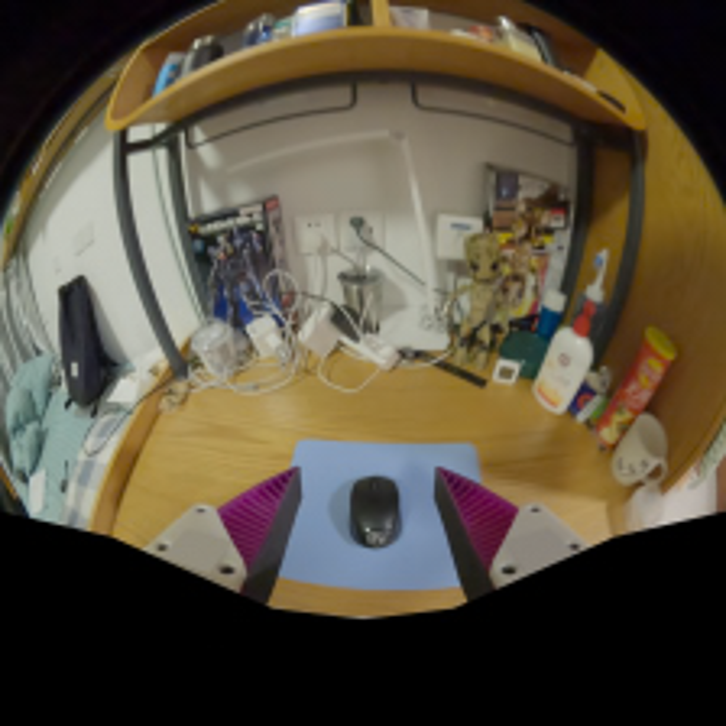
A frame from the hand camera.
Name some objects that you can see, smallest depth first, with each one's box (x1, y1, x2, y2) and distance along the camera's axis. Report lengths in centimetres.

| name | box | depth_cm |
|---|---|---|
| blue mouse pad | [279, 441, 480, 590] | 28.0 |
| black computer mouse | [350, 476, 402, 548] | 29.6 |
| white pump bottle | [532, 298, 596, 415] | 34.8 |
| wooden figurine | [447, 230, 509, 369] | 48.6 |
| blue robot figure | [207, 227, 269, 327] | 50.8 |
| white power adapter | [344, 334, 399, 369] | 51.2 |
| white power adapter | [298, 301, 340, 360] | 52.3 |
| white power adapter | [246, 314, 288, 360] | 54.8 |

